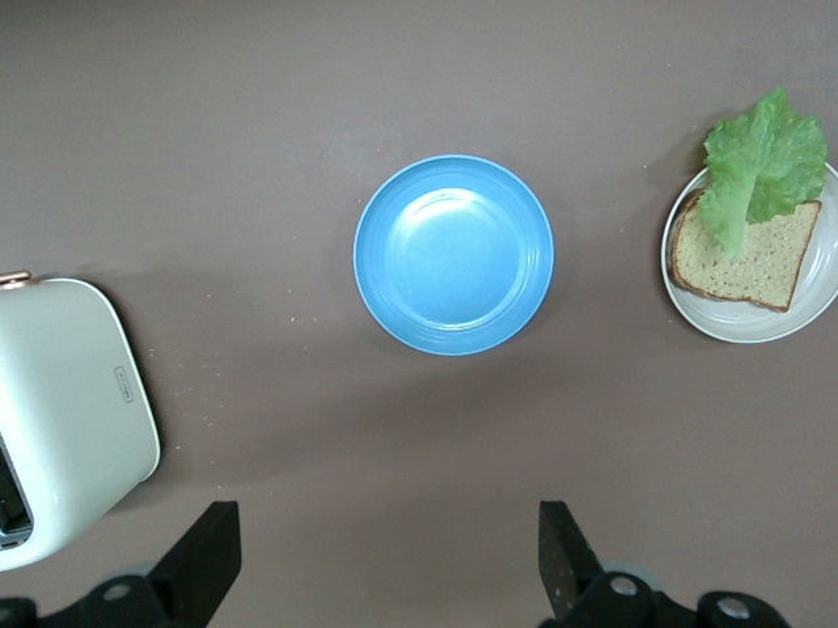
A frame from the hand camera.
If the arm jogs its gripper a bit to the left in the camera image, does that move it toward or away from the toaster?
Toward.
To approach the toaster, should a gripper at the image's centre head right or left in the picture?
Left.
